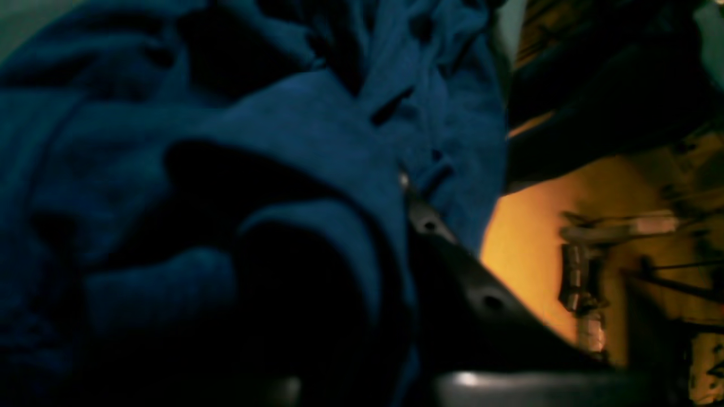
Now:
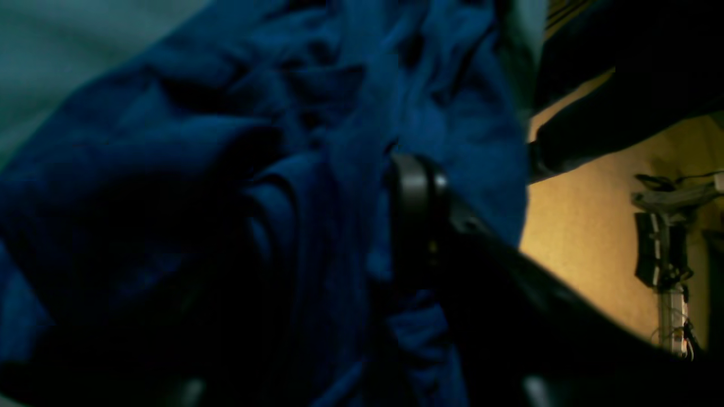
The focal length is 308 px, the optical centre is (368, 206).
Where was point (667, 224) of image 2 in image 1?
[587, 257]
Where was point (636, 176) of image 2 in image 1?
[563, 212]
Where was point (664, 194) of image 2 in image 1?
[586, 230]
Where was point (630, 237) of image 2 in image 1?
[556, 265]
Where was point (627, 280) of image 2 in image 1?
[550, 302]
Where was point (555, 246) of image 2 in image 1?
[494, 265]
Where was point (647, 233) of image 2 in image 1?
[570, 263]
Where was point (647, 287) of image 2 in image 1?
[567, 311]
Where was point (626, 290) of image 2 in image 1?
[548, 312]
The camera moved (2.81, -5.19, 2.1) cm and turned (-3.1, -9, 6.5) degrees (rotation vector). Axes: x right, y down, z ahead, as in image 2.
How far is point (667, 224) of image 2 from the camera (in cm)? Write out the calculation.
In image 1: (587, 257)
Lens distortion: small
With the camera's turn undone = (587, 257) rotated by (3.1, 9, -6.5) degrees = (672, 215)
Disparity in y = 215 − 224 = -9 px, too small to triangulate
Depth ≈ 159.8 cm
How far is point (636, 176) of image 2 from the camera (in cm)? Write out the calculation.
In image 1: (563, 212)
Lens distortion: small
With the camera's turn undone = (563, 212) rotated by (3.1, 9, -6.5) degrees = (638, 167)
Disparity in y = 167 − 176 = -9 px, too small to triangulate
Depth ≈ 162.9 cm
